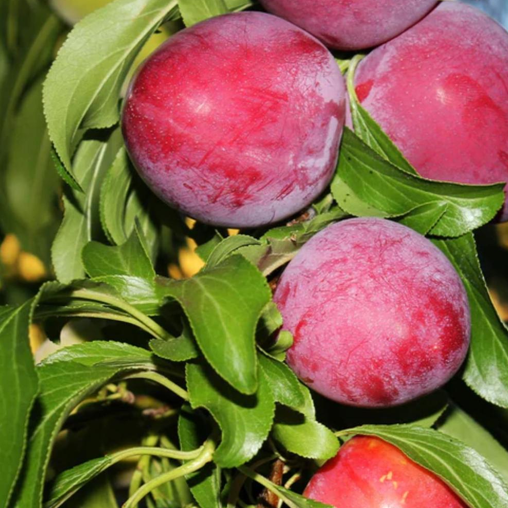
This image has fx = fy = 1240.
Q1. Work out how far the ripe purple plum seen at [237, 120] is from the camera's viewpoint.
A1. 27.8cm.

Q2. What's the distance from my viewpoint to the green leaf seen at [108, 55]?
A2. 29.7cm.

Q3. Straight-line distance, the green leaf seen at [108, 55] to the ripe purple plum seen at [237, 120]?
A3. 4.1cm.

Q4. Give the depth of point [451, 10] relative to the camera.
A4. 31.5cm.

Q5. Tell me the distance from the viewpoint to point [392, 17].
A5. 29.9cm.

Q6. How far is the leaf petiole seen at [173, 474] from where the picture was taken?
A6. 27.3cm.

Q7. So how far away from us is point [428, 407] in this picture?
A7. 30.8cm.

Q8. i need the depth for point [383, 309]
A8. 27.0cm.

